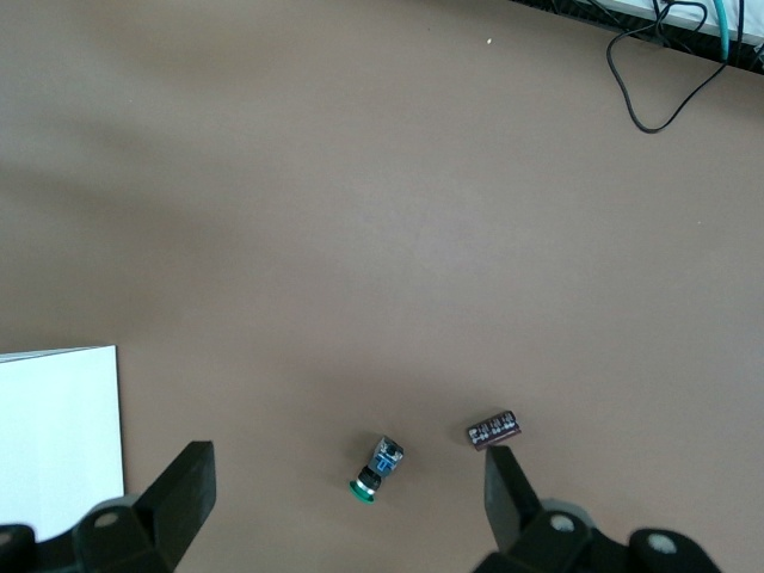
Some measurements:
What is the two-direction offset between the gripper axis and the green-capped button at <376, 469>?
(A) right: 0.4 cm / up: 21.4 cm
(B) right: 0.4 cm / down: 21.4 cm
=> (B) right: 0.4 cm / down: 21.4 cm
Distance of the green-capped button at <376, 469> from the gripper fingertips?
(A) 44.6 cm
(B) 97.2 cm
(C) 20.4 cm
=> (A) 44.6 cm
